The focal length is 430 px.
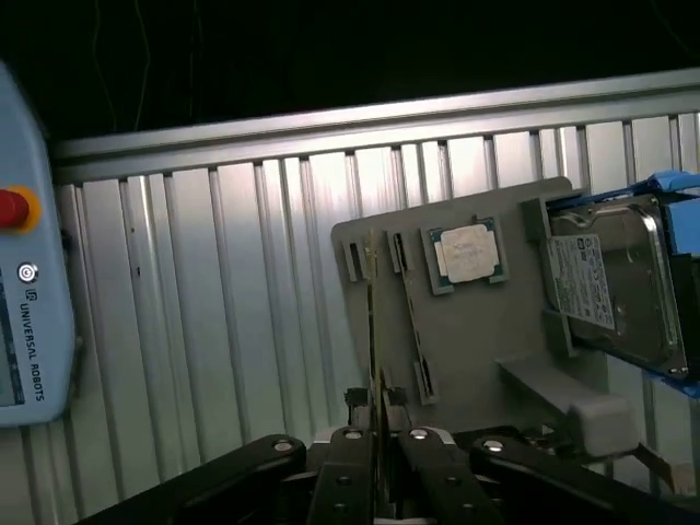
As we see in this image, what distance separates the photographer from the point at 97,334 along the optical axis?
379 millimetres

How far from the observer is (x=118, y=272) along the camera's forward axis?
378 millimetres

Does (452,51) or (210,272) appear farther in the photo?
(452,51)

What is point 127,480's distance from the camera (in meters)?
0.381

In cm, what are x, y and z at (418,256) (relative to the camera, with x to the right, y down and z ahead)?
(5.9, -1.0, 36.6)

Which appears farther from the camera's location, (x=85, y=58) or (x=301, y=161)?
(x=85, y=58)

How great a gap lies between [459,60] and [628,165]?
2.615ft

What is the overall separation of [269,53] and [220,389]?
920mm

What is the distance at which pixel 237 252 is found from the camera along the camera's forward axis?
376mm

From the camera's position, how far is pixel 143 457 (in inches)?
14.98

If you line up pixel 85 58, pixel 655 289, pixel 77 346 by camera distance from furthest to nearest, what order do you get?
pixel 85 58, pixel 77 346, pixel 655 289

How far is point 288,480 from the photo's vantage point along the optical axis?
0.313ft

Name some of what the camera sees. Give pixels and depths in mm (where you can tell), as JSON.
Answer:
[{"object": "tray", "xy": [482, 341], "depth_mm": 368}, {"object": "ram", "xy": [372, 327]}]

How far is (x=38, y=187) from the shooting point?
33.9 centimetres

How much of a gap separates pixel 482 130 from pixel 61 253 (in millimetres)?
367

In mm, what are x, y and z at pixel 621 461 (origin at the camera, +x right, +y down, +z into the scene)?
(243, 172, 379)

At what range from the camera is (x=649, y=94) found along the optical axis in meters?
0.366

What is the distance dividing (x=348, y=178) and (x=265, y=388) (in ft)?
0.649
